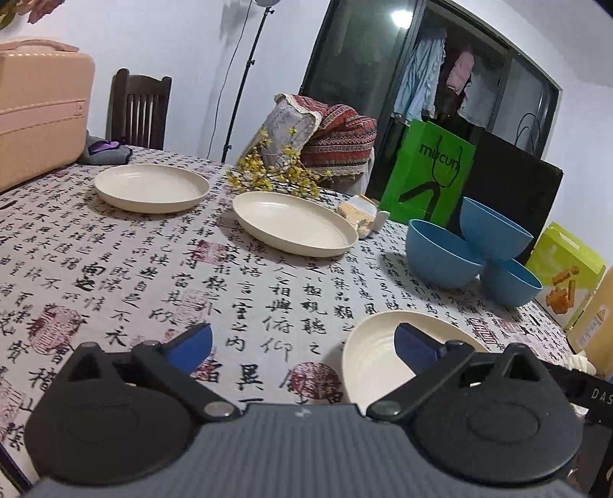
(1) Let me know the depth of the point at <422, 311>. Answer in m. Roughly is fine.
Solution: Approx. 0.36 m.
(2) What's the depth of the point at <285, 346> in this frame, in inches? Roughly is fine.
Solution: Approx. 9 in.
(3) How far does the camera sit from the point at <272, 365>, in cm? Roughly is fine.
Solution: Approx. 22 cm.
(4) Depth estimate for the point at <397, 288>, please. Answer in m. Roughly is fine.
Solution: Approx. 0.40 m.
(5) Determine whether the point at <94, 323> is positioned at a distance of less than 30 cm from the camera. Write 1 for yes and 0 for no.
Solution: 1
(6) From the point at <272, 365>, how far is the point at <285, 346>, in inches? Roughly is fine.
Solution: Approx. 1 in.
